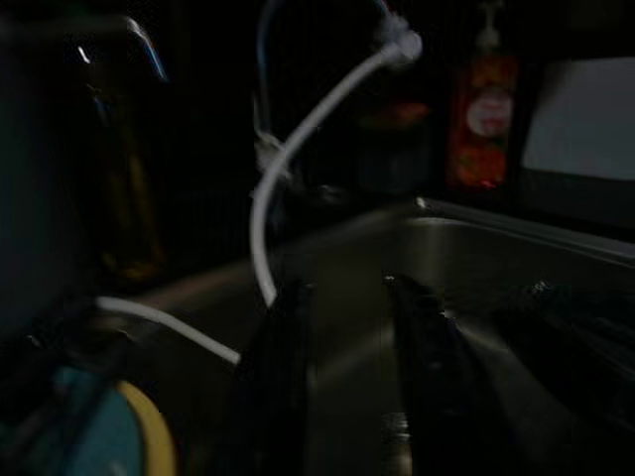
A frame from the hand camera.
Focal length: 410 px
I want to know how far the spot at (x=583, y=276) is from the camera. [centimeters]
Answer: 50.6 centimeters
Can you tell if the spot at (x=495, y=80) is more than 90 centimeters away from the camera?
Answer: no
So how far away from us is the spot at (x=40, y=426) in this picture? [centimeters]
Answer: 21.6 centimeters
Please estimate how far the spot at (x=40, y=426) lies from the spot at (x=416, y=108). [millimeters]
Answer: 596 millimeters
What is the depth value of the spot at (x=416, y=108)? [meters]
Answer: 0.630 meters
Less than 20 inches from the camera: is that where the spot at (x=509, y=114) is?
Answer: no
